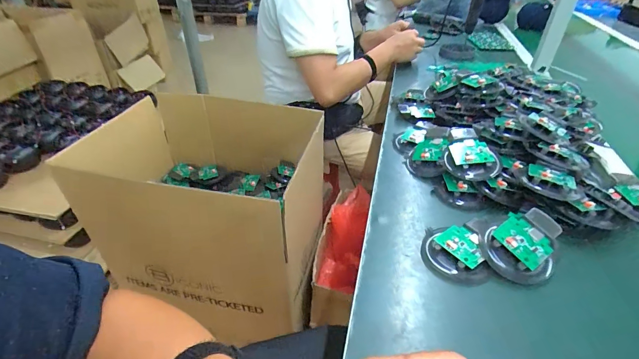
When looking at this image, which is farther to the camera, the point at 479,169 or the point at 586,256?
the point at 479,169

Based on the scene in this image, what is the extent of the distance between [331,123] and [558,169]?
2.382ft

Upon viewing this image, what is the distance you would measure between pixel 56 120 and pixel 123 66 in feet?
2.35

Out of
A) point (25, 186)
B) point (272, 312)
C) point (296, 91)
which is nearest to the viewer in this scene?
point (272, 312)

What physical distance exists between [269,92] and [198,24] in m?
1.87

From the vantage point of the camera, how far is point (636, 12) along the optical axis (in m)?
1.40

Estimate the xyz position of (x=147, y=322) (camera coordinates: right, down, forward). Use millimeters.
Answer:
(-160, 133, 309)

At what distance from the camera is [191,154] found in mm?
1116

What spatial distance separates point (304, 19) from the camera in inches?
33.19

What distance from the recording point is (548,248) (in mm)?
417

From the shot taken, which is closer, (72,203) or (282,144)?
(72,203)

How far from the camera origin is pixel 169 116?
1.03m

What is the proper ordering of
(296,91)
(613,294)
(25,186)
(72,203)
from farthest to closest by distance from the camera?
(25,186) → (296,91) → (72,203) → (613,294)

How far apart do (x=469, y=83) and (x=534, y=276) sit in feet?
1.45

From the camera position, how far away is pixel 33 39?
148.4 centimetres

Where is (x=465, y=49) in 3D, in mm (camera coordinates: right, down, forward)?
(458, -409, 1049)

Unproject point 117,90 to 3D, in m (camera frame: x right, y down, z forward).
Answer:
(-0.895, -0.392, 1.475)

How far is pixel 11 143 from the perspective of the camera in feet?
3.75

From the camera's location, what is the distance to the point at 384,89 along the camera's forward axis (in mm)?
1246

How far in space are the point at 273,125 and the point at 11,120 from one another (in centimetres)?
107.1

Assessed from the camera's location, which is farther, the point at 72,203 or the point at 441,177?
the point at 72,203

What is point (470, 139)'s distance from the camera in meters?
0.56

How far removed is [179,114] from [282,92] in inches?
12.57
